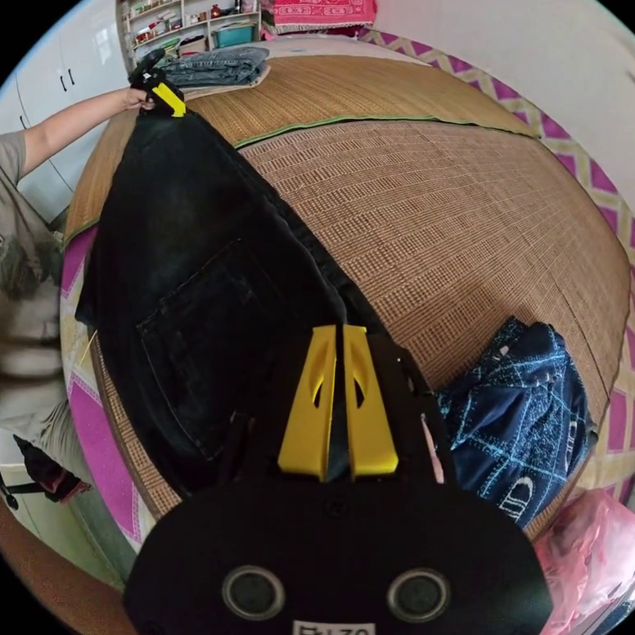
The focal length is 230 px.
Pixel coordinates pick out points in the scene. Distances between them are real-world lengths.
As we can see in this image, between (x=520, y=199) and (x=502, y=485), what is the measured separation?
77.2 cm

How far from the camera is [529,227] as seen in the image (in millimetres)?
444

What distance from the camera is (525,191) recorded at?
50.7 cm

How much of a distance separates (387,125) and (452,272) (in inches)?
20.79

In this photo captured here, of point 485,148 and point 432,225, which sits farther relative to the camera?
point 485,148

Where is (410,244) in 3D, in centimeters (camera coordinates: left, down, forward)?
(-16.8, -13.6, 39.1)

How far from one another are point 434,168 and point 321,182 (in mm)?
316

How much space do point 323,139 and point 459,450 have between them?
69.8cm

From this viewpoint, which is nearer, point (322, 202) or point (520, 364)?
point (520, 364)

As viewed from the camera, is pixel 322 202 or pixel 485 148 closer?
pixel 322 202

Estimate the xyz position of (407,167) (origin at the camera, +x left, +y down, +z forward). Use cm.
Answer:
(-21.1, -37.2, 47.2)

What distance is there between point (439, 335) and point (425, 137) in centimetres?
63.2

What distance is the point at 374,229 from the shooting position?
0.40 meters

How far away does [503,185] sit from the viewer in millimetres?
498

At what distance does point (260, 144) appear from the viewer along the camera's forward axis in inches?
18.68

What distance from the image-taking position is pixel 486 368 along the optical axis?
0.28 m

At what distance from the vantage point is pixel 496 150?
57.6 centimetres

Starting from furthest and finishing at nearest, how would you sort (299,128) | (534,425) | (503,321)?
(299,128), (503,321), (534,425)

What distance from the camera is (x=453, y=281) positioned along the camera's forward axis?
369 mm

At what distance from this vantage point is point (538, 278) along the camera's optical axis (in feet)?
1.27

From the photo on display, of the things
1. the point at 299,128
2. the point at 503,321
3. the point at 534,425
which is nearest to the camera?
the point at 534,425

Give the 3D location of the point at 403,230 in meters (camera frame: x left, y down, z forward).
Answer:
(-0.160, -0.167, 0.401)

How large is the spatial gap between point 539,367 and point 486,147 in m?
0.82
